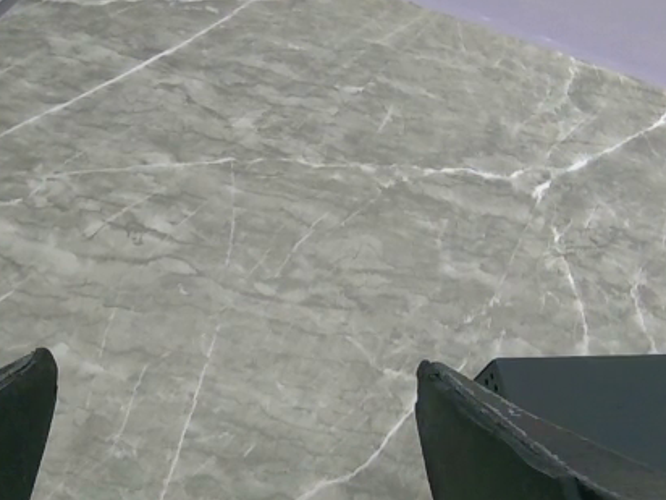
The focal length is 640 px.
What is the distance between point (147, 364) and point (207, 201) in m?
0.093

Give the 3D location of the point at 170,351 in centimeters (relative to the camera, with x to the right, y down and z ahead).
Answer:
(-6.5, 4.1, 24.7)

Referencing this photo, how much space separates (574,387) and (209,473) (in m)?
0.146

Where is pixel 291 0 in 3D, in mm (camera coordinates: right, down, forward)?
(-29, -166, 434)

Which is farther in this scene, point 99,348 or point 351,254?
point 351,254

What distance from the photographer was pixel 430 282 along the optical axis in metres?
0.307

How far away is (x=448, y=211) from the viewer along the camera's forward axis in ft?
1.121

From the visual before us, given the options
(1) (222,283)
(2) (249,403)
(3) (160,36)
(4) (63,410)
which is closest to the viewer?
(4) (63,410)

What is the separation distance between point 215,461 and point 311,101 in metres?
0.221

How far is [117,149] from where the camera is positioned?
0.309 metres

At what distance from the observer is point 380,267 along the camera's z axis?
1.001ft

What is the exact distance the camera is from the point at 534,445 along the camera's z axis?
0.313 feet

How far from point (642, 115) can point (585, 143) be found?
65mm

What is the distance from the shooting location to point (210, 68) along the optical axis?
1.205 ft

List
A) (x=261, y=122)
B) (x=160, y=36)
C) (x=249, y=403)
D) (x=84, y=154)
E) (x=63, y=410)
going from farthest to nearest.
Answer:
(x=160, y=36) > (x=261, y=122) > (x=84, y=154) > (x=249, y=403) > (x=63, y=410)

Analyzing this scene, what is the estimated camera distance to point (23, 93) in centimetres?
31.8

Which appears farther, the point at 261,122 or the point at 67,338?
the point at 261,122

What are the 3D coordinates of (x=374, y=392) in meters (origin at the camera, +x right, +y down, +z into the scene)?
(0.017, 0.059, 0.261)

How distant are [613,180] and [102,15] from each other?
318 millimetres

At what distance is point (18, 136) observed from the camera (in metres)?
0.298

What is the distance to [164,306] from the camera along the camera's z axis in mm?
260

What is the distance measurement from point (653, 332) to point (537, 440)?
0.259 m

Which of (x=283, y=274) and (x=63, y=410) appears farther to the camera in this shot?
(x=283, y=274)
